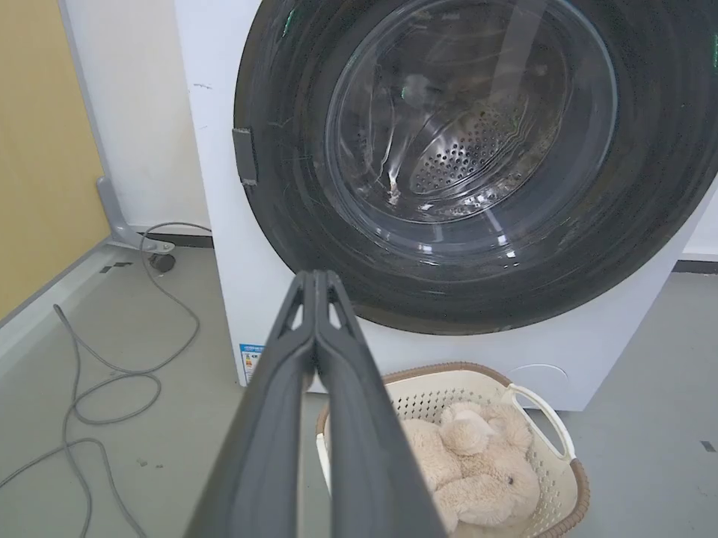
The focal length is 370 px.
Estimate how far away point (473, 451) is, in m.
0.462
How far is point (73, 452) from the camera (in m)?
0.605
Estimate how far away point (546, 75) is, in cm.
38.6
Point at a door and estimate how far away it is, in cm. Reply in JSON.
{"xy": [491, 164], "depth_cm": 45.8}
